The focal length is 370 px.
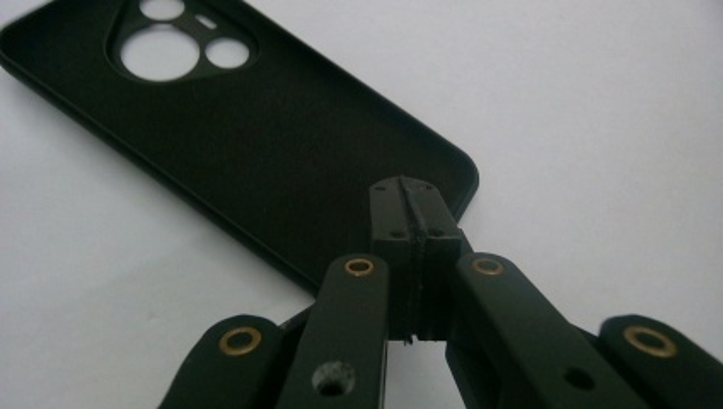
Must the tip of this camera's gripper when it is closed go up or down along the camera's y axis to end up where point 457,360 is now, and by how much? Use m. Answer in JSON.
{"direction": "down", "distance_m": 0.030}

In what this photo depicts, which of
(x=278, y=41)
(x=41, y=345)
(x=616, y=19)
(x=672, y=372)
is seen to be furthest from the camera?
(x=616, y=19)

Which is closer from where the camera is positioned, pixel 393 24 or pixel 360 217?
pixel 360 217

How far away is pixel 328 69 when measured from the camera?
0.528ft

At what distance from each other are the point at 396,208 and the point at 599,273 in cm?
10.5

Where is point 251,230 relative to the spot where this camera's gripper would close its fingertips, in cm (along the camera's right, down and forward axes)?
(-4.7, 0.7, 1.4)

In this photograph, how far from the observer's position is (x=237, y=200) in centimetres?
12.9

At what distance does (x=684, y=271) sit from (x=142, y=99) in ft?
0.757

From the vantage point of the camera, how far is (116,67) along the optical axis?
0.141 meters

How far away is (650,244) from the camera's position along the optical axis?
15.9cm

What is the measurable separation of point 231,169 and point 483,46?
0.140 m

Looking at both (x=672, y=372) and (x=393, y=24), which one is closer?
(x=672, y=372)

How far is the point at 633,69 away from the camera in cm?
20.5

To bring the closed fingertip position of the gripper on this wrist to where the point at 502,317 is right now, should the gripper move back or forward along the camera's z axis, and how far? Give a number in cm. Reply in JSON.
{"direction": "back", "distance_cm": 5.2}

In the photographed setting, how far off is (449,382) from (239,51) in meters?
0.152

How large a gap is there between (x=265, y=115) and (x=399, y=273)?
94 millimetres

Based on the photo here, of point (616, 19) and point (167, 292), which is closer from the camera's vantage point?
point (167, 292)

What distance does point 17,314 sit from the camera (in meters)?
0.105

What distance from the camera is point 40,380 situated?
0.330 ft

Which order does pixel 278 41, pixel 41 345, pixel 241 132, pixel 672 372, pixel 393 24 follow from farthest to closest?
pixel 393 24 → pixel 278 41 → pixel 241 132 → pixel 41 345 → pixel 672 372

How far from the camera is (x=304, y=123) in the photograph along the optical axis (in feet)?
0.483

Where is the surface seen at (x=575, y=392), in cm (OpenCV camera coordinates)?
(2.6, 2.3, 4.5)

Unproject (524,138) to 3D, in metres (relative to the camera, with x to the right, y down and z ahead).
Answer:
(0.075, -0.030, 0.169)

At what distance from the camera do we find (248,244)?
0.410 feet

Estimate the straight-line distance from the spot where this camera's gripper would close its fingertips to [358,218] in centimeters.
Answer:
2.3

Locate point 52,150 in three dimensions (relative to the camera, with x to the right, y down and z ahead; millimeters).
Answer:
(-106, -18, 125)

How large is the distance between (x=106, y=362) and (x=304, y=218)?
0.071m
